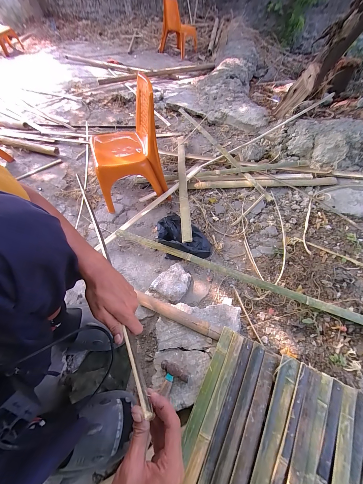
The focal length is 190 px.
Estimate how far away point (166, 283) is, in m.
0.63
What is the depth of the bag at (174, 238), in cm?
74.2
